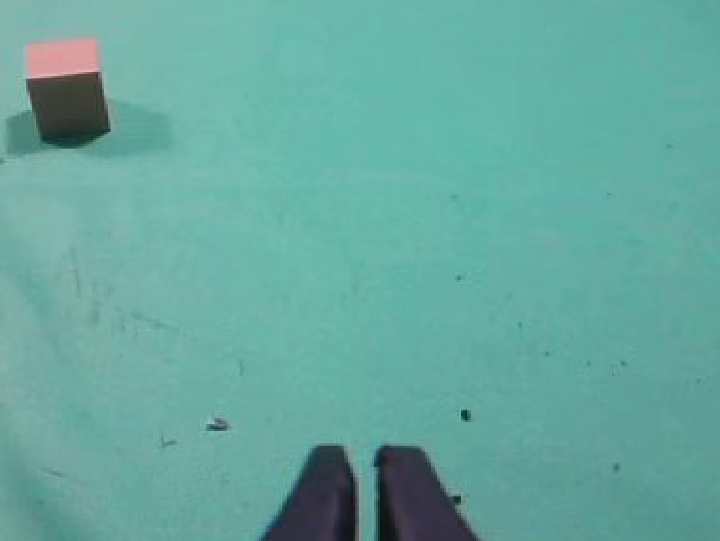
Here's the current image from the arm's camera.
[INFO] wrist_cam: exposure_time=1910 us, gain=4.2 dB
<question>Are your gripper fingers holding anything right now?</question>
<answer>No, they're empty.</answer>
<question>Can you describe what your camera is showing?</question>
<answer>A small cube with a pinkish-red top sits at the upper left of a marked, speckled green surface, with two dark gripper fingers at the bottom edge.</answer>
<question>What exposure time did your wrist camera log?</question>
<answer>The logged exposure time was 1910 us.</answer>
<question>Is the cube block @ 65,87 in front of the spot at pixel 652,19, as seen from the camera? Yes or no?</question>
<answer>Yes.</answer>
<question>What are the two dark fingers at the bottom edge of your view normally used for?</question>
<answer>Gripping and picking up objects.</answer>
